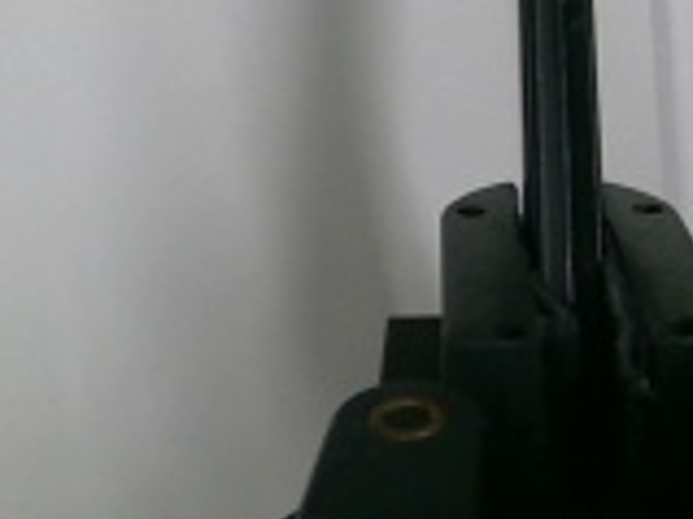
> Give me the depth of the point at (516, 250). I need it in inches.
about 3.8 inches
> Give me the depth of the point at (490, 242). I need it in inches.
about 3.9 inches
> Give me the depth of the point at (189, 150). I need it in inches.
about 8.8 inches
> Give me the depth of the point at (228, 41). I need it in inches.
about 9.0 inches
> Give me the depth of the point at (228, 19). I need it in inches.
about 9.1 inches
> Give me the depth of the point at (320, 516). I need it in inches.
about 2.5 inches
